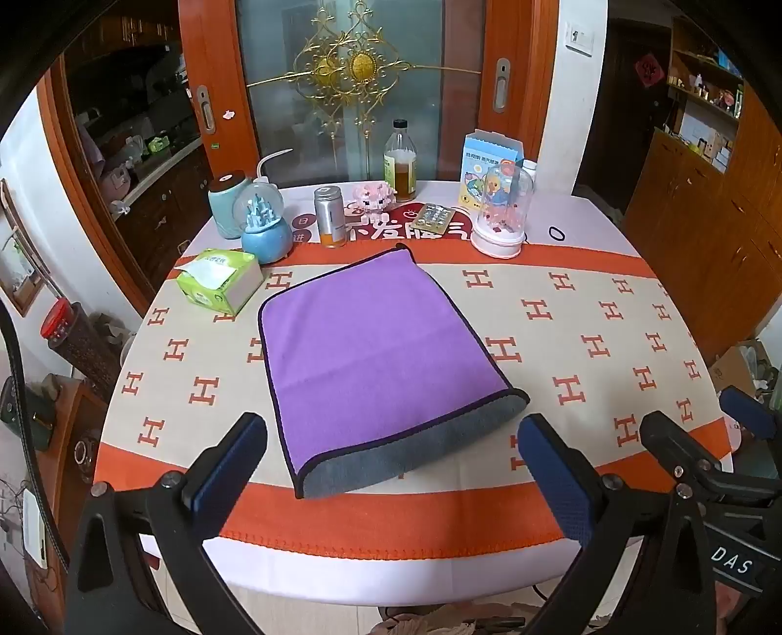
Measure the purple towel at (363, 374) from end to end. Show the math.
Physical span ≈ 29.3 cm
Edges: (273, 408), (476, 333)
Span in the image = √((476 − 273)² + (408 − 333)²) = 216 px
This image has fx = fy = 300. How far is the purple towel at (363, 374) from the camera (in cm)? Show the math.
Depth = focal length × physical span ÷ span in the image = 300 × 29.3 ÷ 216 = 40.7 cm
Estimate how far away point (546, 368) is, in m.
0.388
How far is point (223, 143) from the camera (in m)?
0.636
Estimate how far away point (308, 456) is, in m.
0.315
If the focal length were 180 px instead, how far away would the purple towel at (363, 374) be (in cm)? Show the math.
Depth = focal length × physical span ÷ span in the image = 180 × 29.3 ÷ 216 = 24.4 cm
